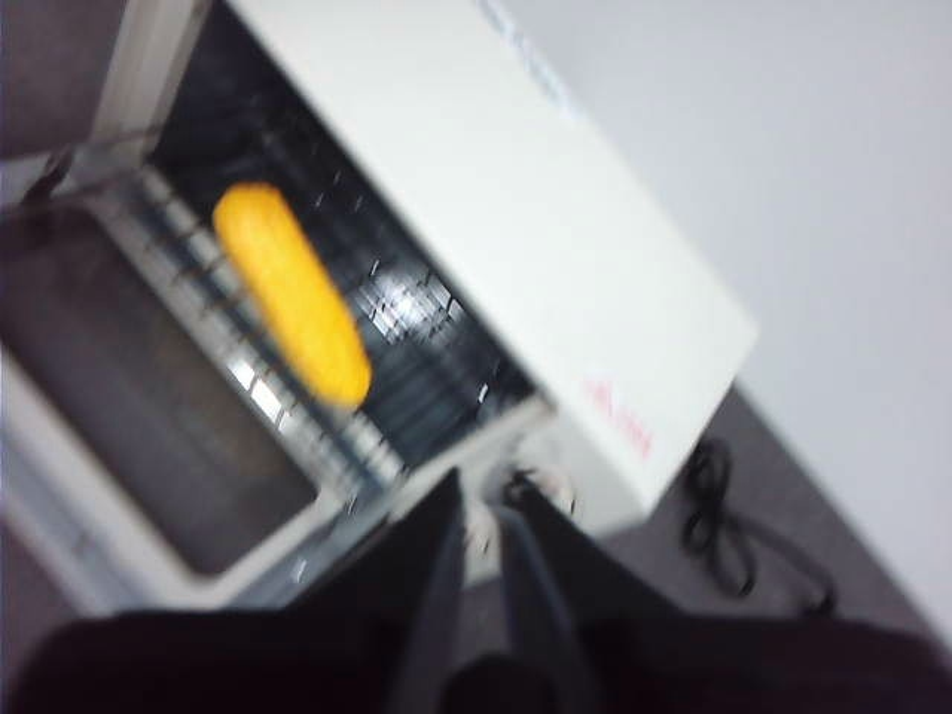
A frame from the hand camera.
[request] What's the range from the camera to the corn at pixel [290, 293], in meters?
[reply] 0.362
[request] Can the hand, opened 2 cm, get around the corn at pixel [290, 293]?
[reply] No.
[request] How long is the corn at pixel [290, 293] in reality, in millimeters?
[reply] 137
